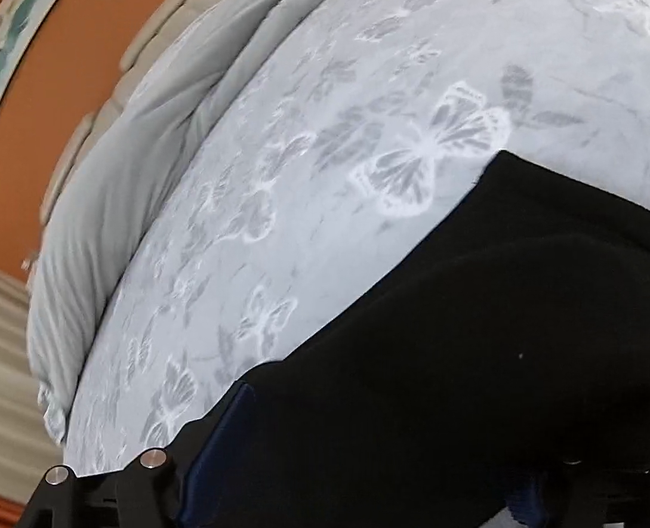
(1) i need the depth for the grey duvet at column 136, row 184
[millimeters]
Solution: about 798 millimeters
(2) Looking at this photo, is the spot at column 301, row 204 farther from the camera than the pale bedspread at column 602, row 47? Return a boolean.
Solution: true
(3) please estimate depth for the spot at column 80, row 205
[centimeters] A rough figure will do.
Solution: about 77 centimeters
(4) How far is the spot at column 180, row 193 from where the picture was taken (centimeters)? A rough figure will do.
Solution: about 76 centimeters
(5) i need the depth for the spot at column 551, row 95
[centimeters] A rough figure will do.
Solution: about 16 centimeters
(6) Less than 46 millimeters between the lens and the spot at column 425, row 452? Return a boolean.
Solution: false
